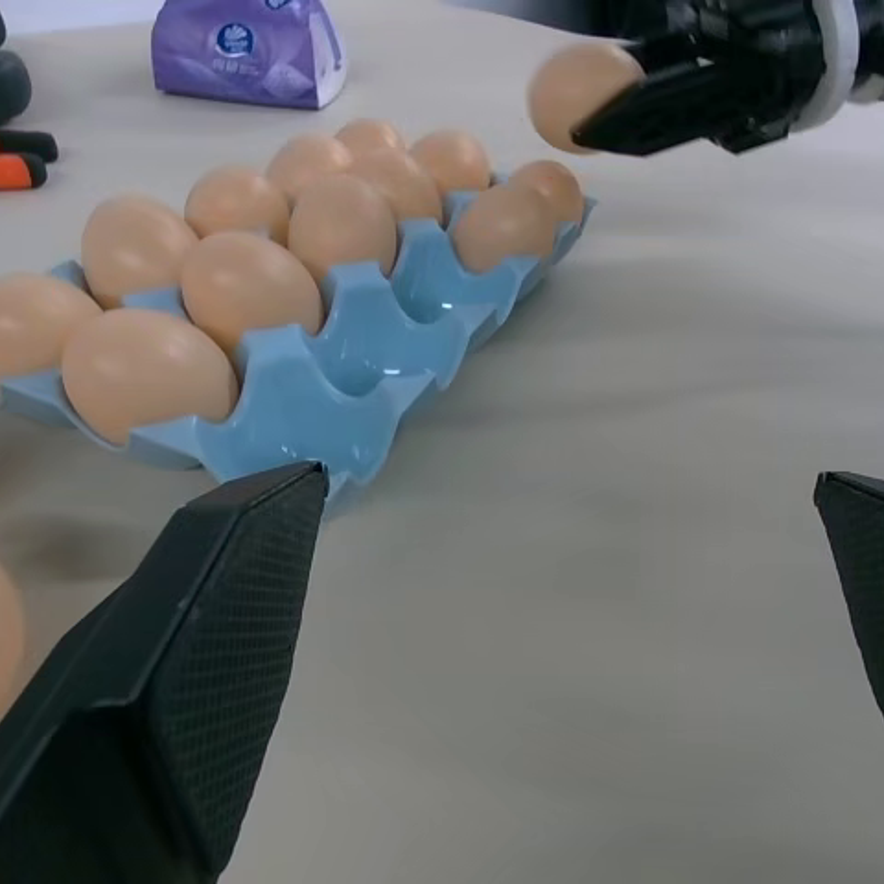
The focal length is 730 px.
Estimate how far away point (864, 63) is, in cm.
27.1
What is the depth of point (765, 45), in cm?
25.2
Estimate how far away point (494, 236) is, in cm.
28.4
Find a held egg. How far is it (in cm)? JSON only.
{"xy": [579, 94], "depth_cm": 27.0}
